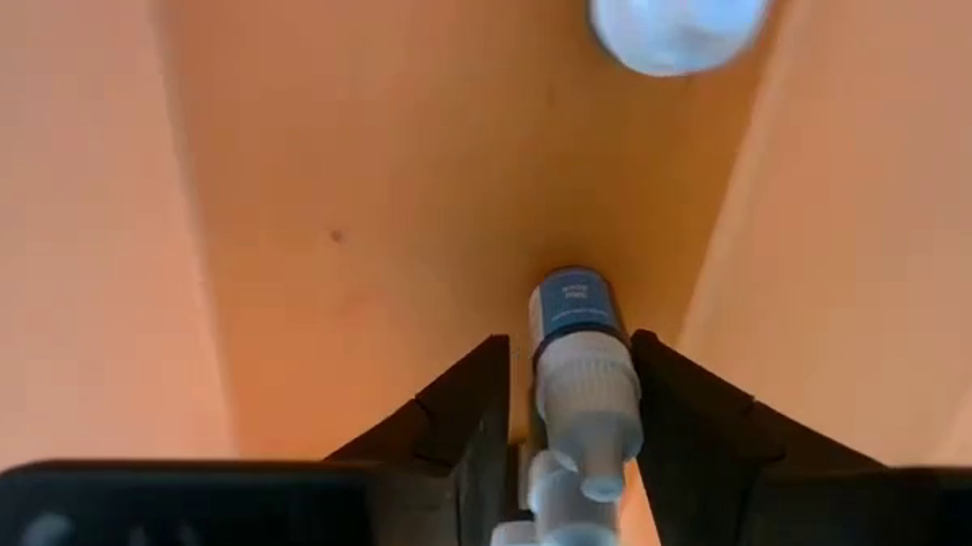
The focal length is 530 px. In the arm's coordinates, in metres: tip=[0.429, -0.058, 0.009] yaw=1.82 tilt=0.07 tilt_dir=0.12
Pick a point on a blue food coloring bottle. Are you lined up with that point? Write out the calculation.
Blue food coloring bottle: pixel (571, 321)
Spot straight below the gripper: (571, 359)
Error right in the picture ≈ 0.000 m
Error up in the picture ≈ 0.015 m
Picture right, in the arm's axes = (cos(yaw), sin(yaw)) = (cos(1.82), sin(1.82)) = (-0.247, 0.969)
Picture up, in the arm's axes = (-sin(yaw), cos(yaw)) = (-0.969, -0.247)
Move = error right × picture right + error up × picture up = 0.000 × (-0.247, 0.969) + 0.015 × (-0.969, -0.247) = (-0.015, -0.004) m
New position = tip + move = (0.429, -0.058) + (-0.015, -0.004) = (0.414, -0.062) m
Length of the move = √((-0.015)² + (-0.004)²) = 0.016 m
Lined up (within 0.02 m)? 0.016 < 0.02, so yes
